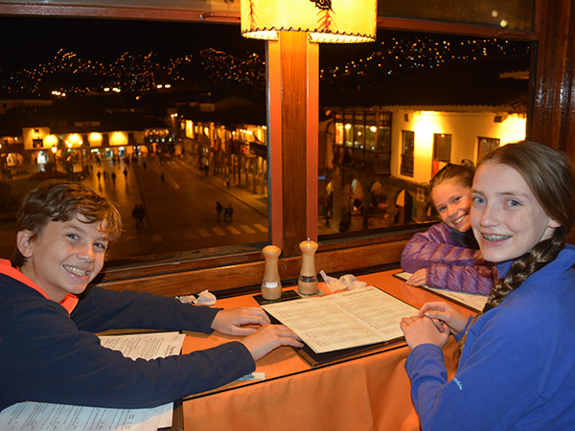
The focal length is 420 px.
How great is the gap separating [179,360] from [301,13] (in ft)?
3.37

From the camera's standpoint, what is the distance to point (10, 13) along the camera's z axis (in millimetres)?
1441

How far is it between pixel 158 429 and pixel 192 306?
564 millimetres

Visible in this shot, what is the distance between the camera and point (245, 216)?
121 feet

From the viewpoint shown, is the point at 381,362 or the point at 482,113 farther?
the point at 482,113

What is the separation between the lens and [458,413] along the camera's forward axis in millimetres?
810

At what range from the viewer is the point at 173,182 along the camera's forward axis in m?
48.0

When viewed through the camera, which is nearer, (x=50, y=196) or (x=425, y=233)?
(x=50, y=196)

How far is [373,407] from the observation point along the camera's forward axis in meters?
1.24

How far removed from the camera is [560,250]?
890mm

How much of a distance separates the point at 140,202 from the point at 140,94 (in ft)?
64.3

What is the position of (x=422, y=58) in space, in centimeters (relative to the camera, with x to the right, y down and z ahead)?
(649, -756, 2006)

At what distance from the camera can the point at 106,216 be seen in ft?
3.80

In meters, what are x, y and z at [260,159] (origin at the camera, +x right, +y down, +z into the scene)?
(-2.29, -4.70, 34.88)

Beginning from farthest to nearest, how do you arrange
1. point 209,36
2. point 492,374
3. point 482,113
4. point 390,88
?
point 390,88 > point 482,113 > point 209,36 > point 492,374

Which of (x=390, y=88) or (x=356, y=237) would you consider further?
(x=390, y=88)

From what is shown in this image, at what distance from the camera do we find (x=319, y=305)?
1.52 m

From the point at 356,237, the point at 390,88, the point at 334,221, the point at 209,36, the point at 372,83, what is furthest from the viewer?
the point at 334,221

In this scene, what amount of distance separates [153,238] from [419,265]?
33.8 metres

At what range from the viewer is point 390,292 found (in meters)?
1.71

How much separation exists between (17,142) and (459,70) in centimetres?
1764

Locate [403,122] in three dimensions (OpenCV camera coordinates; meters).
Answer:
(4.99, -4.00, 17.83)

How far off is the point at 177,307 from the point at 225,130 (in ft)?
86.3
